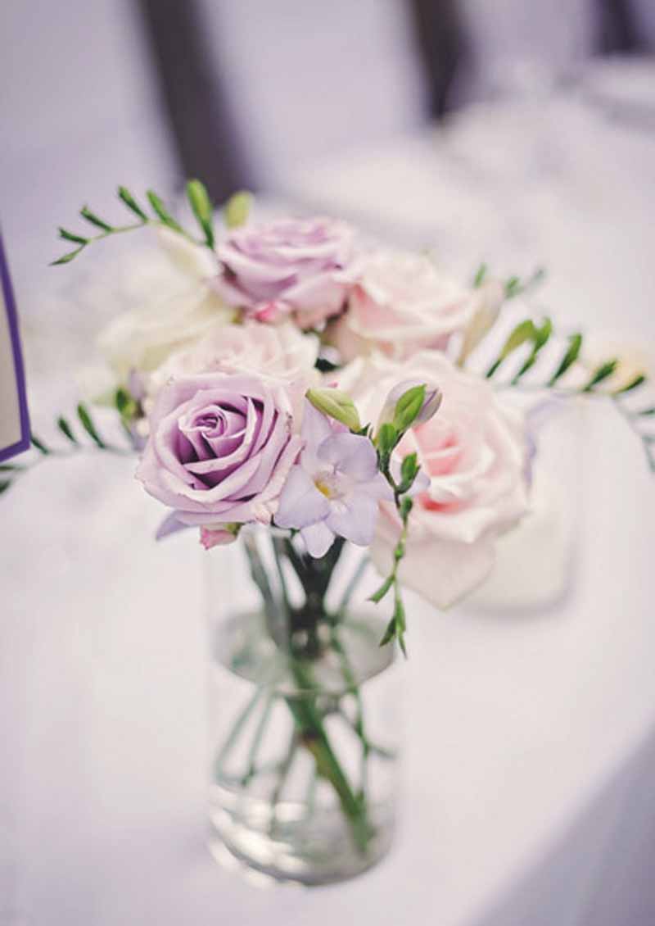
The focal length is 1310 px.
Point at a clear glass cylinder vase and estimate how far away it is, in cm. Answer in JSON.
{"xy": [300, 710], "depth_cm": 51.4}
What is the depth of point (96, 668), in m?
0.62
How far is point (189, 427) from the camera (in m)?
0.41
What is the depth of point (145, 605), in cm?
66.8
